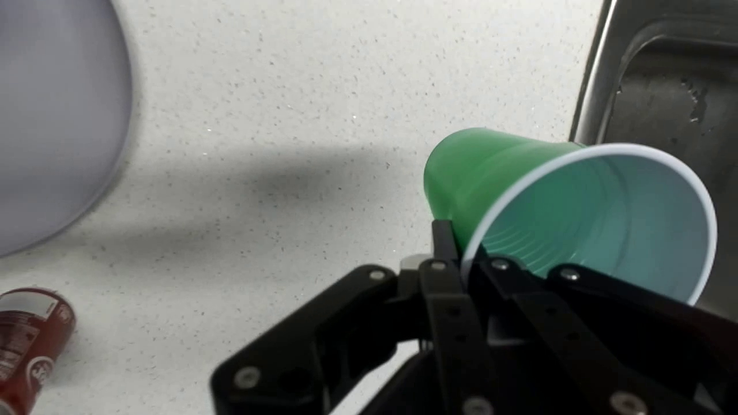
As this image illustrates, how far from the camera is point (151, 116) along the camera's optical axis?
29.7 centimetres

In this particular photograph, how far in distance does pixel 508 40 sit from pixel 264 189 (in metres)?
0.24

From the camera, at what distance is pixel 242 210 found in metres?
0.34

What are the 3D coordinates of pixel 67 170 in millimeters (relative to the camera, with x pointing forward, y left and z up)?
(287, 208, 22)

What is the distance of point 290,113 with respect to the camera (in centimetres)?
32.6

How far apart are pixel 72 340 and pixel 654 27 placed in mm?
580

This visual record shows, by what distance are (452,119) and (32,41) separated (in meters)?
0.30

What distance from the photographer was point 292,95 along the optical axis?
321 millimetres

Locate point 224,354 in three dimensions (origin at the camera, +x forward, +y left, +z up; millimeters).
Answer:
(384, 135, -139)

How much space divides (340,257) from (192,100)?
0.589ft

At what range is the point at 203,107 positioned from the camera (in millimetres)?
305

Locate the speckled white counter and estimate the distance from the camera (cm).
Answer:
(277,81), 31.4 cm

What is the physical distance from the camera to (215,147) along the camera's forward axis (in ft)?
1.04

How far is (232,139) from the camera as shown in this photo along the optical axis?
32.0 cm

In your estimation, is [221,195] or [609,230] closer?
[609,230]

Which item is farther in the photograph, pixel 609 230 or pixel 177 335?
pixel 177 335

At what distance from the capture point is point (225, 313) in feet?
1.21

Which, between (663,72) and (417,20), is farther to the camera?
(663,72)
